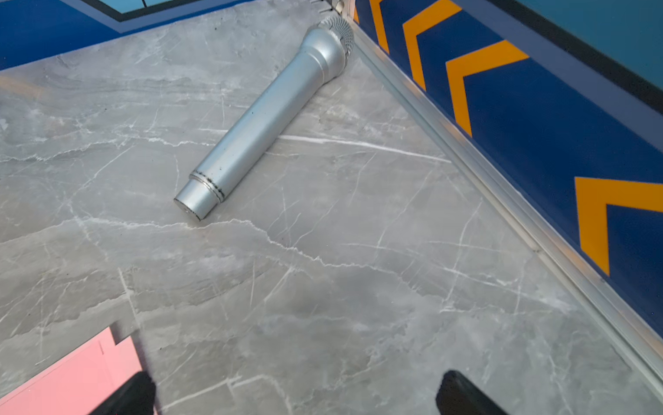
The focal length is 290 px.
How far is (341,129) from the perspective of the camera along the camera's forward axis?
11.27 inches

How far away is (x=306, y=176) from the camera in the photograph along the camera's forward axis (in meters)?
0.255

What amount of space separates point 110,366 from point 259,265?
0.110m

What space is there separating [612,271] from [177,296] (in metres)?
0.340

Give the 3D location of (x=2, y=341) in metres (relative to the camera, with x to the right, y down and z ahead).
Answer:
(-0.221, 0.084, 0.167)

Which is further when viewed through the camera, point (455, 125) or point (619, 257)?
point (455, 125)

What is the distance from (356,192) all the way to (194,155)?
152mm

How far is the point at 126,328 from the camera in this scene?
0.178m

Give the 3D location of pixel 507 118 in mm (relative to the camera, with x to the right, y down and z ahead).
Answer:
(164, -78, 303)

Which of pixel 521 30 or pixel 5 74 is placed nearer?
pixel 521 30

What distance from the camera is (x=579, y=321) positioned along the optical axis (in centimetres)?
20.6

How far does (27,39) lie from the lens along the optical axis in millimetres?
321

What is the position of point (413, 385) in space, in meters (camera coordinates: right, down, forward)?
(0.047, 0.099, 0.177)

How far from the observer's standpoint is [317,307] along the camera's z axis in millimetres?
197

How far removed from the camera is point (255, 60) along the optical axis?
0.340 m

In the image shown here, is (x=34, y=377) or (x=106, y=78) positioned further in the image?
(x=106, y=78)

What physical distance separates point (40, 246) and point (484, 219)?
1.144ft

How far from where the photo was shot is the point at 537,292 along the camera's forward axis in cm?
21.3

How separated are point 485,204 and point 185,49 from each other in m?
0.363

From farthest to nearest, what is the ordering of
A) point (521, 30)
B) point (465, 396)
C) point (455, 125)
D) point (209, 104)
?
point (455, 125)
point (209, 104)
point (521, 30)
point (465, 396)

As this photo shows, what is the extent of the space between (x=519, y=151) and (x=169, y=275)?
1.069 feet

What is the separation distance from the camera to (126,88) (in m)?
0.305

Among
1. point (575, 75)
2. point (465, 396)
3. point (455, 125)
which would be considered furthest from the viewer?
point (455, 125)
